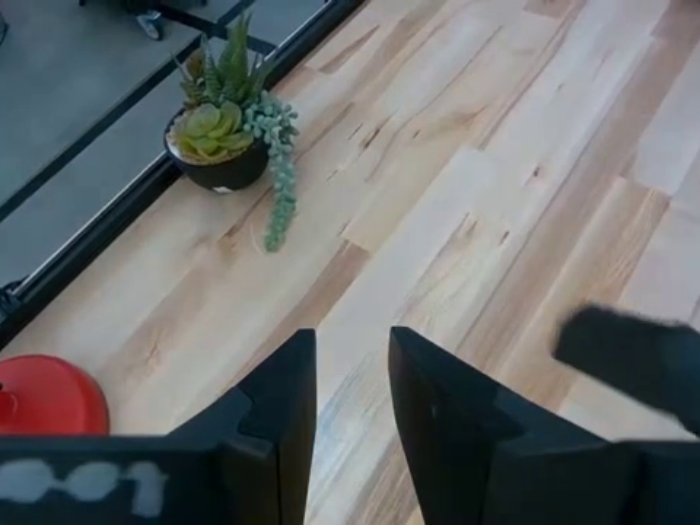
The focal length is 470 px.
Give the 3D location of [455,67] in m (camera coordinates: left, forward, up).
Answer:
(-0.113, 0.522, 0.211)

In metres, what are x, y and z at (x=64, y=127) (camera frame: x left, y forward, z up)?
(1.194, 1.885, 0.566)

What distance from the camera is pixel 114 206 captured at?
449 millimetres

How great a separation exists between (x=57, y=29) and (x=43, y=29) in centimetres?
9.4

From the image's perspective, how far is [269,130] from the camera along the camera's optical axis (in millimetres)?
420

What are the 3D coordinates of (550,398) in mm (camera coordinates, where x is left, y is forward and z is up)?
(-137, 333, -94)

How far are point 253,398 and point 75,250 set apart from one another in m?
0.438

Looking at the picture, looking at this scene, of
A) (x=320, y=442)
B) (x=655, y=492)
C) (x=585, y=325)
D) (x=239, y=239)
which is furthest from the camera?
(x=239, y=239)

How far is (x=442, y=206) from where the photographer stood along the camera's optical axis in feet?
1.403

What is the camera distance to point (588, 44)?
0.516 meters

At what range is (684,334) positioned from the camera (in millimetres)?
123

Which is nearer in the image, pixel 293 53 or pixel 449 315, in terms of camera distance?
pixel 449 315

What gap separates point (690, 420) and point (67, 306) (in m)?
0.453

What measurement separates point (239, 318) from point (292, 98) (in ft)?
0.884

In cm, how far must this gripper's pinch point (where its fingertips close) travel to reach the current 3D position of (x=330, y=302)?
28.1

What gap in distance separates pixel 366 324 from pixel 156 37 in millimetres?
2224

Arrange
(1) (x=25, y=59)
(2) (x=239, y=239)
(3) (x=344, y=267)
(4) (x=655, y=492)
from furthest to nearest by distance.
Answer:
(1) (x=25, y=59), (2) (x=239, y=239), (3) (x=344, y=267), (4) (x=655, y=492)

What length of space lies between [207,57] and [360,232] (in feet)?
0.671

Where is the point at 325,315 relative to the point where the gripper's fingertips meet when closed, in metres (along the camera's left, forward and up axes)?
(0.022, 0.274, -0.023)

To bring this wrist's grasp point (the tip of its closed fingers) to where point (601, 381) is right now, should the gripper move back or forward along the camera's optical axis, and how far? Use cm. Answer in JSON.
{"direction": "forward", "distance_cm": 2.7}

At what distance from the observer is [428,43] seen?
21.59 inches

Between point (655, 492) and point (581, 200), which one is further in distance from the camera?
point (581, 200)

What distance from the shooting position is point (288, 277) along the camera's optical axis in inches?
16.00

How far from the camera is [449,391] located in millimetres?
75

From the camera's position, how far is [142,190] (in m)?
0.458

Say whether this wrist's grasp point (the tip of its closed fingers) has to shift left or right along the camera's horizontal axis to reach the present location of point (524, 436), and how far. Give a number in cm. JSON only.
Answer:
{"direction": "right", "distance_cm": 2.0}

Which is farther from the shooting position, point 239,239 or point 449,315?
point 239,239
